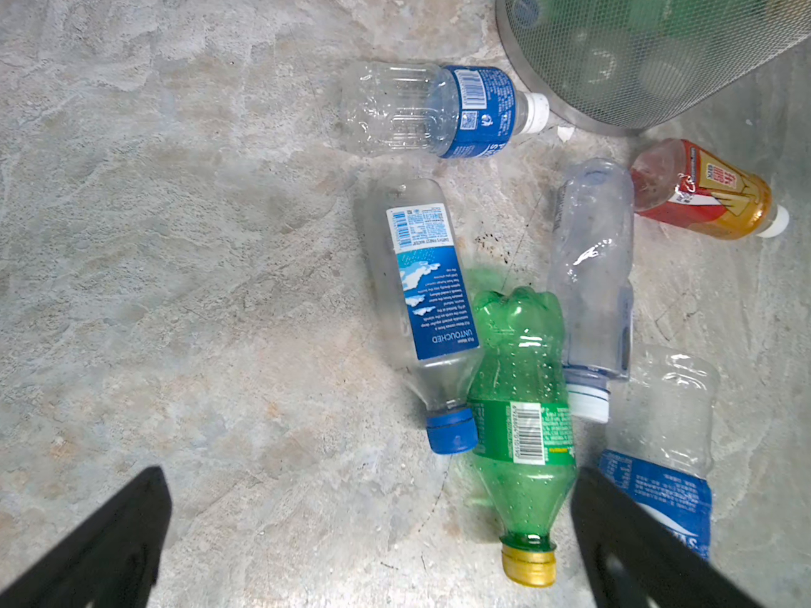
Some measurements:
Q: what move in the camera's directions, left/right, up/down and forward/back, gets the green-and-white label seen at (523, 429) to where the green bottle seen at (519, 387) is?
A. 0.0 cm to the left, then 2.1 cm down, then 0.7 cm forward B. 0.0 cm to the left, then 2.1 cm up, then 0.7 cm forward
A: B. 0.0 cm to the left, then 2.1 cm up, then 0.7 cm forward
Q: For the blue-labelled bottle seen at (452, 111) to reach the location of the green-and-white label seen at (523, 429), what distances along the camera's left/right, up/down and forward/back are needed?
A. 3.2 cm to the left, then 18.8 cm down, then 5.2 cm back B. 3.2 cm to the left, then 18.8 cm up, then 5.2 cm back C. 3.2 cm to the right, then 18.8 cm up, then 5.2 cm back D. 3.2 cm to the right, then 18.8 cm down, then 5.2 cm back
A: D. 3.2 cm to the right, then 18.8 cm down, then 5.2 cm back
